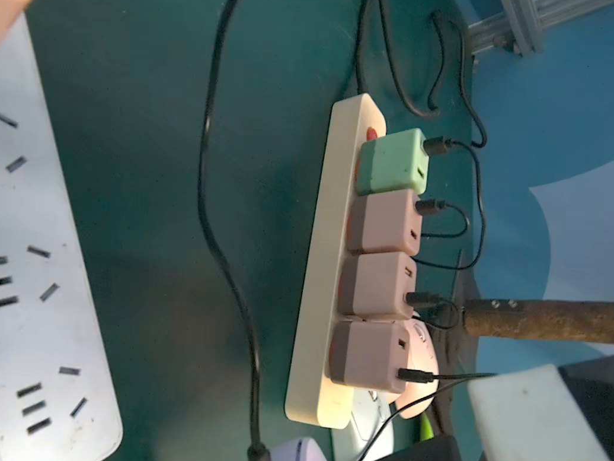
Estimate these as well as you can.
> How much distance separates the camera from the beige strip seen at (319,270)?
292 millimeters.
> quick q: the spot at (376,183) under 610 millimeters from the cam? (Y/N)
Y.
> please estimate depth for the spot at (102,42)
185 millimeters.
> depth from camera for the spot at (367,40)
403 millimeters.
> Range to the spot at (576,413)?
82 millimeters.
> How far is the spot at (77,136) from me, looking through this camera?
170 millimeters.
> which one closer to camera, the spot at (58,87) or the spot at (564,62)?
The spot at (58,87).
> Not the pixel distance, the real one: how far is the spot at (367,40) from the beige strip seen at (319,270)?
228 millimeters.
